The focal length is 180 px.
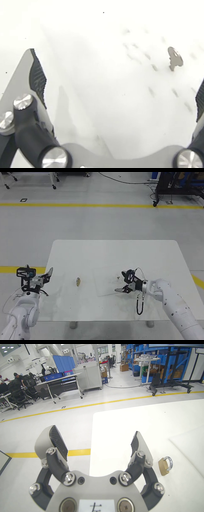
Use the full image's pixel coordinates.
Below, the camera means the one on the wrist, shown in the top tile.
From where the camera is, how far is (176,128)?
16.3cm

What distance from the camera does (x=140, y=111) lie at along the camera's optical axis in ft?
0.56

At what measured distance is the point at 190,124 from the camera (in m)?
0.16

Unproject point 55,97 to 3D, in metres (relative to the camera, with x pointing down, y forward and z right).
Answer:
(0.013, 0.189, -0.045)

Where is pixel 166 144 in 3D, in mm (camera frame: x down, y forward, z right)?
(50, 162, 55)

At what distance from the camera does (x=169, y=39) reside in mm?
181

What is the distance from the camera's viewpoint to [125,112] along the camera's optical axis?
17.4 centimetres

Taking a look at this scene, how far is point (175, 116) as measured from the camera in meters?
0.17

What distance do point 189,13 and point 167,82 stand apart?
86mm

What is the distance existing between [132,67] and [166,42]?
0.151 ft

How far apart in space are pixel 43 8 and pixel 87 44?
3.21 inches

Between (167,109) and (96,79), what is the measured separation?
0.07 metres

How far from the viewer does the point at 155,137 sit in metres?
0.17

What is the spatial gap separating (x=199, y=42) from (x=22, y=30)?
0.20 meters

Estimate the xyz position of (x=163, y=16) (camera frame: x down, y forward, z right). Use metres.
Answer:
(-0.074, 0.188, 0.070)

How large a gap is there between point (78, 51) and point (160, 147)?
0.392 feet

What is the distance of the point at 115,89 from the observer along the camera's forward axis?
18.0 centimetres

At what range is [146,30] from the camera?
0.615 ft
